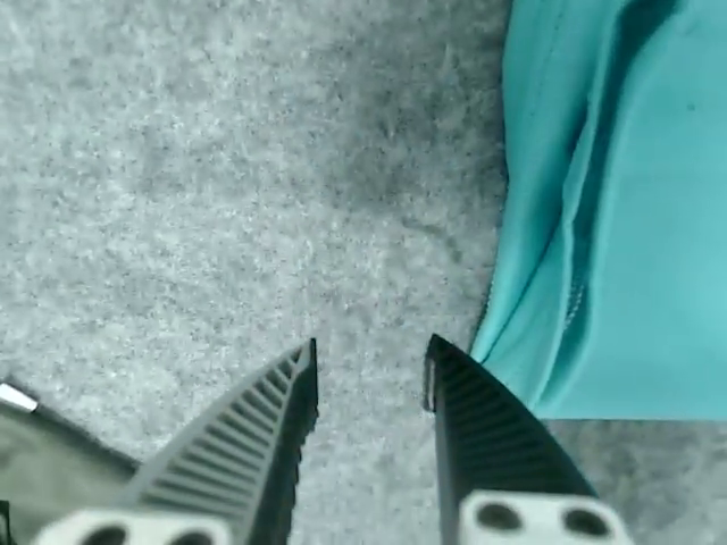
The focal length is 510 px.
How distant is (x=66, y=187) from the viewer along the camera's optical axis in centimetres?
15.4

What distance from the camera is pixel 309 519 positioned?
0.21 meters

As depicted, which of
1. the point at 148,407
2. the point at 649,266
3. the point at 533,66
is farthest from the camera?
the point at 148,407

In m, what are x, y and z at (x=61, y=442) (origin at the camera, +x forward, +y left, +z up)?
(0.188, 0.109, -0.062)

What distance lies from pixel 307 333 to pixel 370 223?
0.05 m

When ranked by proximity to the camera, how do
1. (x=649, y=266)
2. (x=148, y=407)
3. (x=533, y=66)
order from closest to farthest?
1. (x=533, y=66)
2. (x=649, y=266)
3. (x=148, y=407)

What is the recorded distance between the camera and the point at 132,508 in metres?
0.08

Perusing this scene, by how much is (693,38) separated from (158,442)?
8.59 inches

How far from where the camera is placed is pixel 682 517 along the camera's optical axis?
226 millimetres

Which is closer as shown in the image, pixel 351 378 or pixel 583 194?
pixel 583 194

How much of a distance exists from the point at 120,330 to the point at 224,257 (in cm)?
4.6

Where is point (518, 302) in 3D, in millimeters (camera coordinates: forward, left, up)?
(165, -51, -9)

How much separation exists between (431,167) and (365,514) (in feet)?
0.47

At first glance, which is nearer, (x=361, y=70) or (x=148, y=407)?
(x=361, y=70)

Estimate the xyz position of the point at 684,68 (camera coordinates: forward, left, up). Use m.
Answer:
(0.143, -0.090, 0.057)

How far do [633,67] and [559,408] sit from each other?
0.11 metres

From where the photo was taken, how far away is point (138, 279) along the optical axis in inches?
6.58

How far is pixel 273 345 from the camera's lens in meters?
0.18

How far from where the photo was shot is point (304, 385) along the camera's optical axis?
11.5cm

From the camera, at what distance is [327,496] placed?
0.21 metres

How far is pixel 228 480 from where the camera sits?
0.272 ft

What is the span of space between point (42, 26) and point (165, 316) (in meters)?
0.09

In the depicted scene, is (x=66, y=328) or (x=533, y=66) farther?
(x=66, y=328)
